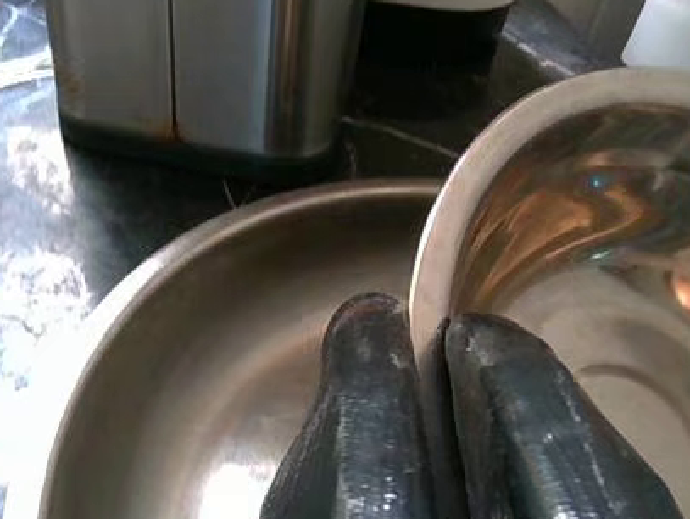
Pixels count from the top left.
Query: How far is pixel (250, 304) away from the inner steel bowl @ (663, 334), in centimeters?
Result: around 10.3 centimeters
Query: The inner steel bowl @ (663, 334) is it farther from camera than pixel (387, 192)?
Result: no
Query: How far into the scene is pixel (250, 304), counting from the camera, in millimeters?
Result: around 182 millimeters
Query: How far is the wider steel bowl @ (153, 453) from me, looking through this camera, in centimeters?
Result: around 14.7 centimeters
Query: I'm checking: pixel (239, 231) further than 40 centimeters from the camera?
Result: no
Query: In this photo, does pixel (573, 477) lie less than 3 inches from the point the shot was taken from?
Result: yes
